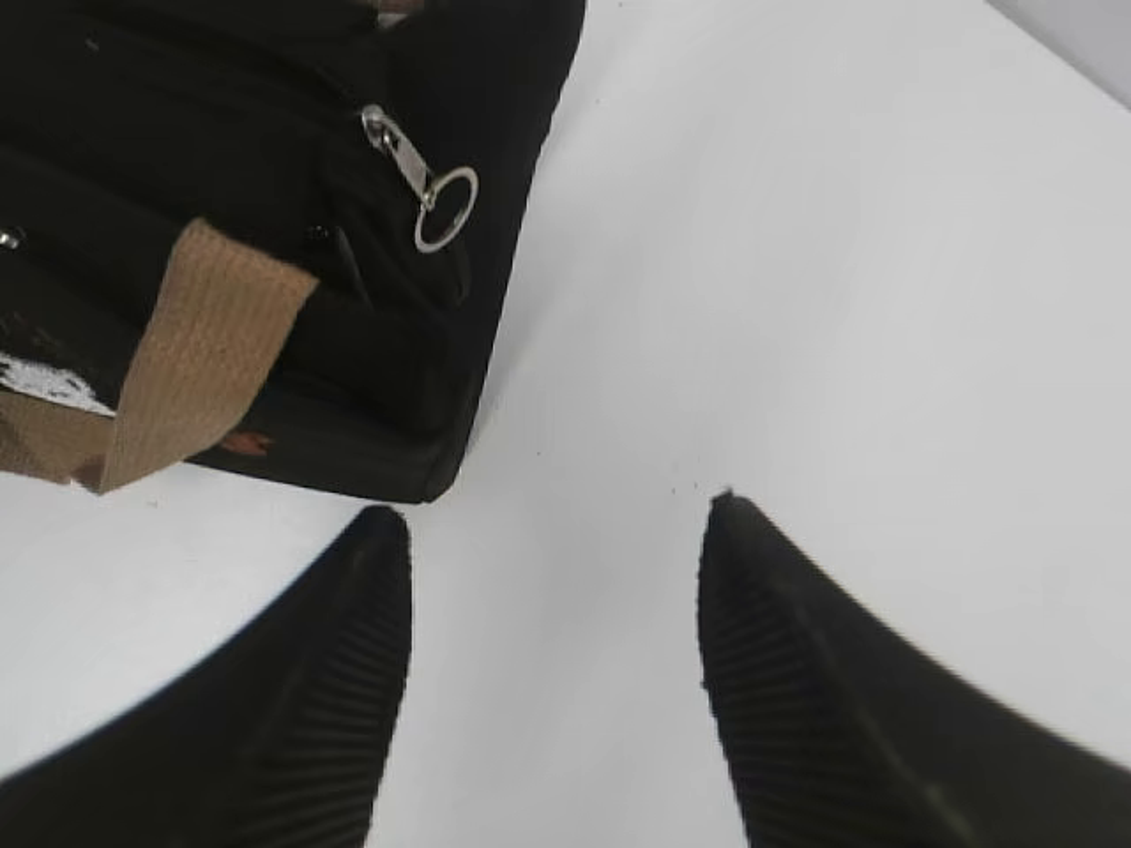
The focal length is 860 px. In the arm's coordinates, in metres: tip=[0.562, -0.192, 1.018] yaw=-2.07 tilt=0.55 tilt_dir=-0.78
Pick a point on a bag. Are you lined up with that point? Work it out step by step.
Bag: pixel (244, 269)
Where the gripper would land: (452, 513)
Error right in the image ≈ -0.050 m
Error up in the image ≈ 0.051 m
Image right, in the arm's axes = (cos(yaw), sin(yaw)) = (cos(-2.07), sin(-2.07)) = (-0.479, -0.878)
Image up, in the arm's axes = (-sin(yaw), cos(yaw)) = (0.878, -0.479)
Move = error right · image right + error up · image up = -0.050 · (-0.479, -0.878) + 0.051 · (0.878, -0.479) = (0.069, 0.019) m
New position = tip + move = (0.562, -0.192) + (0.069, 0.019) = (0.631, -0.173) m
Length of the move = √(0.069² + 0.019²) = 0.072 m
Lined up (within 0.02 m)? 0.072 ≥ 0.02, so no
